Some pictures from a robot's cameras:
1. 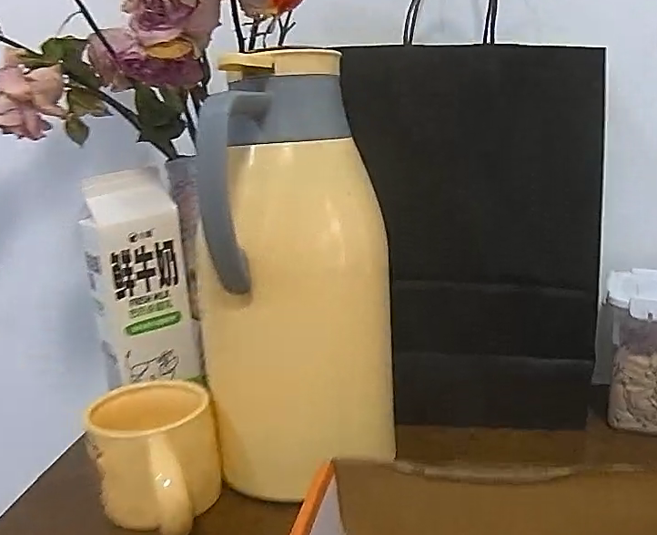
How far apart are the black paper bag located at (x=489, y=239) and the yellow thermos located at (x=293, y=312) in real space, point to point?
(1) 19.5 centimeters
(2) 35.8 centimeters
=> 1
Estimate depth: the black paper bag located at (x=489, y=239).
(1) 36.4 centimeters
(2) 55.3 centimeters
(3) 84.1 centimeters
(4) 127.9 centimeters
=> 2
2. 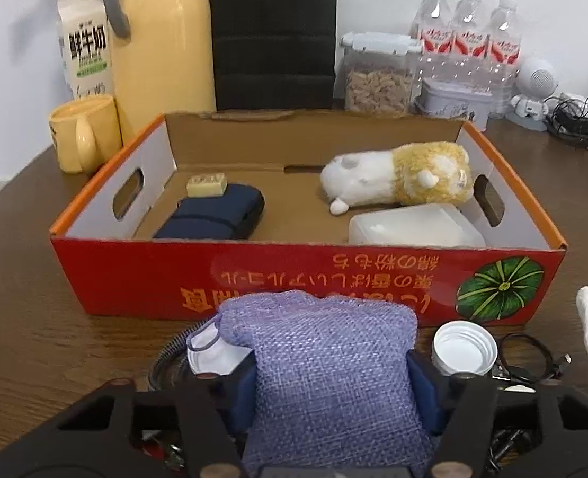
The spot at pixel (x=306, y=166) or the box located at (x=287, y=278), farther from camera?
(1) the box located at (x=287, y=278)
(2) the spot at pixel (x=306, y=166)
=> 2
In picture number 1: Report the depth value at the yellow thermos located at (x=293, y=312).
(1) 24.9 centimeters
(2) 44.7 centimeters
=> 2
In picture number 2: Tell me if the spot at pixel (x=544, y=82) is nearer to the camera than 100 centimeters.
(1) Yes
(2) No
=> 1
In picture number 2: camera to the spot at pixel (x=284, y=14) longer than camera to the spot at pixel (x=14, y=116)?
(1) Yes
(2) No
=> 2
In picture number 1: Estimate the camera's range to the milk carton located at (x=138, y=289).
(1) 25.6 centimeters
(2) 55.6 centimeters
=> 2
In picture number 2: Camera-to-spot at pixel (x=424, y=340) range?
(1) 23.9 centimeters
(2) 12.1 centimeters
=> 1
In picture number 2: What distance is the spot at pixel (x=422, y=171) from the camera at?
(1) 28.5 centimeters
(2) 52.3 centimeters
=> 1
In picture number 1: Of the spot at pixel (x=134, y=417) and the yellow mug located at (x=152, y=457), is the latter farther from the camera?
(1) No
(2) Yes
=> 1
